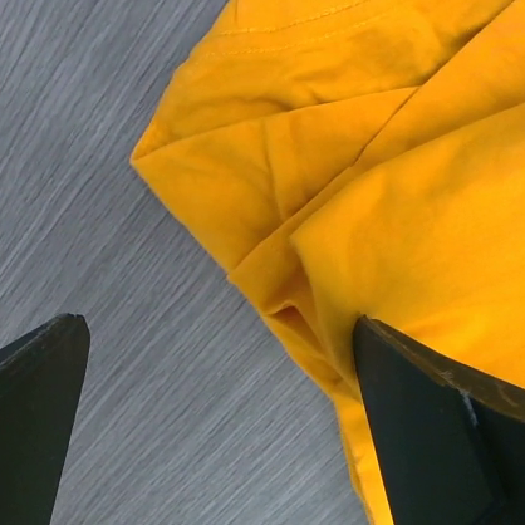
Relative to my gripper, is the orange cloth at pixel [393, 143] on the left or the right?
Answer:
Right.
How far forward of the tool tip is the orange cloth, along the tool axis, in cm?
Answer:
6.1cm.
